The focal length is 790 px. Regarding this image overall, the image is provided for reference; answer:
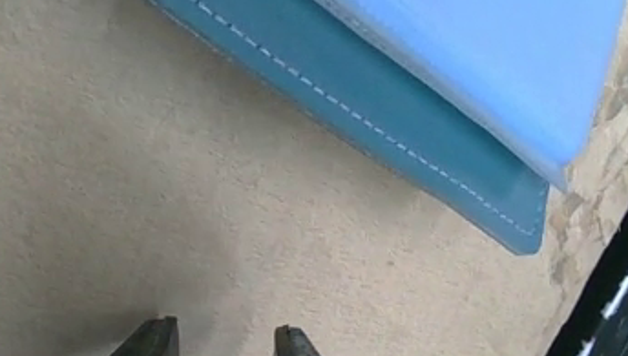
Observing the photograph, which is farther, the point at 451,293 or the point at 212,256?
the point at 451,293

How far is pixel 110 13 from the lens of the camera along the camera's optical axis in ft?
0.410

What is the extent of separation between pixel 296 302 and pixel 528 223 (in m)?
0.052

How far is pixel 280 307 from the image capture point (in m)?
0.169

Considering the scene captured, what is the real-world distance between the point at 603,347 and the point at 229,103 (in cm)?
16.0

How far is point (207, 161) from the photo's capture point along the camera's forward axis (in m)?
0.145

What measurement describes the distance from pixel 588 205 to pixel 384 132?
0.376ft

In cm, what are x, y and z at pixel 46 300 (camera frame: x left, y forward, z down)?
(4.8, 13.7, 2.2)

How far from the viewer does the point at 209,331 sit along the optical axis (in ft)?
0.528

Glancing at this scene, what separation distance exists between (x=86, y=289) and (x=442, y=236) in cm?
8.7

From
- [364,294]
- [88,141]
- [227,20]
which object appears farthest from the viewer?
[364,294]

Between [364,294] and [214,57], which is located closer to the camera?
[214,57]

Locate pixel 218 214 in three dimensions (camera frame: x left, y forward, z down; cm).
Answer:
(1.9, 15.1, 0.7)

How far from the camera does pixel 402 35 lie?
0.392 feet

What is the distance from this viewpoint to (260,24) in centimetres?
10.6

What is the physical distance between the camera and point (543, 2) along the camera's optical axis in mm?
143

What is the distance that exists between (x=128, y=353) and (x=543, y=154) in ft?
0.268

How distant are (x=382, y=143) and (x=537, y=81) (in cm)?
3.6

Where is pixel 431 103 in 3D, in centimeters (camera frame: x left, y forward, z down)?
(-1.9, 13.2, -1.2)

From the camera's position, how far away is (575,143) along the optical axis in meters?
0.153

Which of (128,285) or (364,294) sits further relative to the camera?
(364,294)

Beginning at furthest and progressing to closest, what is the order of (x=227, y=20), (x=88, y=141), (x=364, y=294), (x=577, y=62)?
(x=364, y=294) → (x=577, y=62) → (x=88, y=141) → (x=227, y=20)

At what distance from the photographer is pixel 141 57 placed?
131 millimetres
